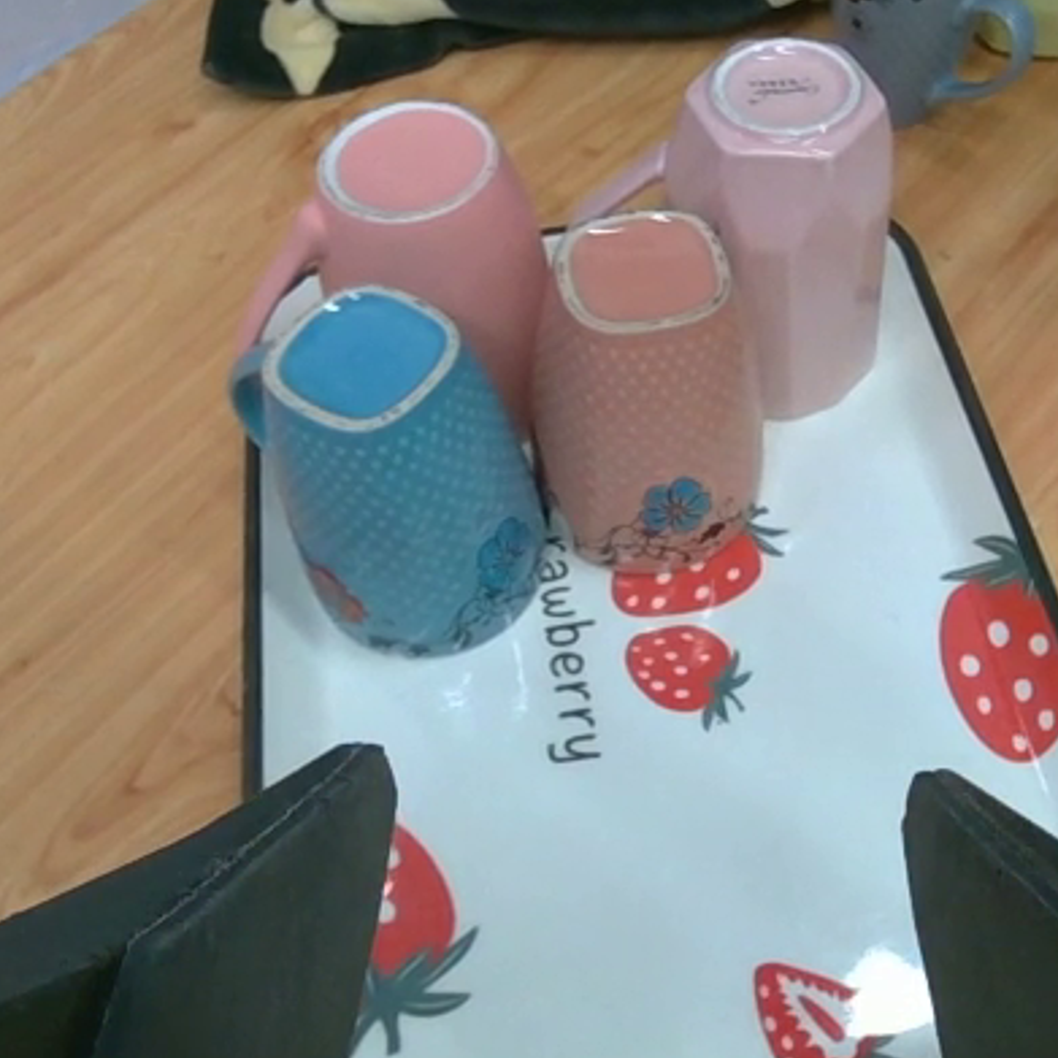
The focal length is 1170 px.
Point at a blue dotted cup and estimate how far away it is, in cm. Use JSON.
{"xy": [363, 393], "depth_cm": 31.9}
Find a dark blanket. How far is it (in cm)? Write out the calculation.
Position in the image: (315, 33)
Opposite edges: (207, 35), (713, 35)
Size in pixels = 713 - 207 = 506 px
Real size: about 23.9 cm
Depth = focal length * real size / size in pixels = 1170 * 23.9 / 506 = 55.3 cm
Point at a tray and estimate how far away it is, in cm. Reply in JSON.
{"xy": [650, 1007], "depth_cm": 33.6}
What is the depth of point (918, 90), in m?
0.505
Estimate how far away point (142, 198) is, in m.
0.520
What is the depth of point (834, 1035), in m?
0.330
